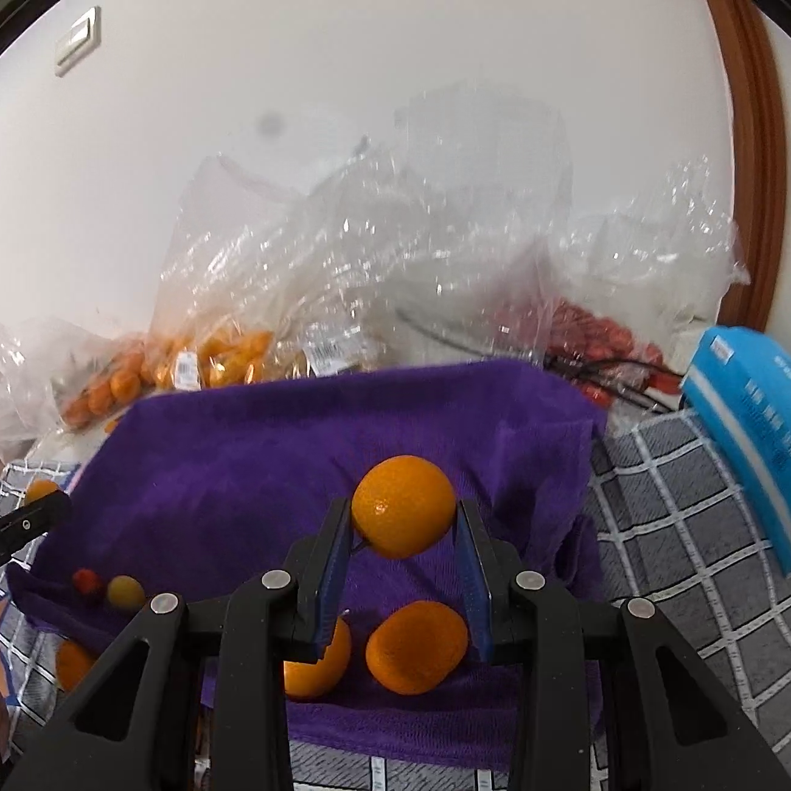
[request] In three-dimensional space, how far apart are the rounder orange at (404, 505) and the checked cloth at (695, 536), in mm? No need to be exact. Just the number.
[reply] 163
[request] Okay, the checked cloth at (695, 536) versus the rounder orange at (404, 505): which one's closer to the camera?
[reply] rounder orange
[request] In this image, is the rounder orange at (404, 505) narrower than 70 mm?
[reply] yep
